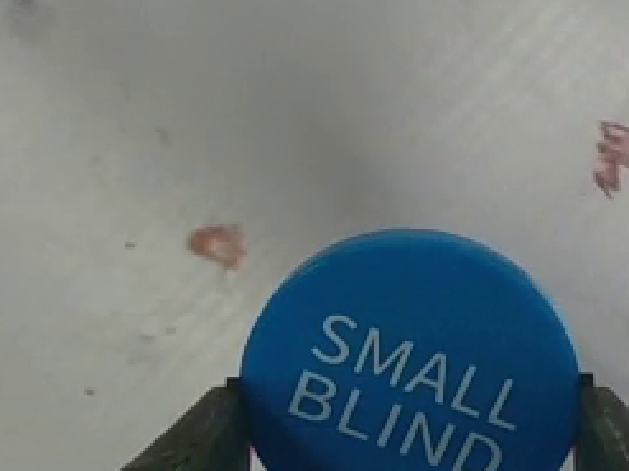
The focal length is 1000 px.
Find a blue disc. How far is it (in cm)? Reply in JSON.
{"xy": [408, 365], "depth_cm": 14.2}
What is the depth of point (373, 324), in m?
0.140
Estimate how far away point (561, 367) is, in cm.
14.2
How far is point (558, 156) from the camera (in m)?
0.219
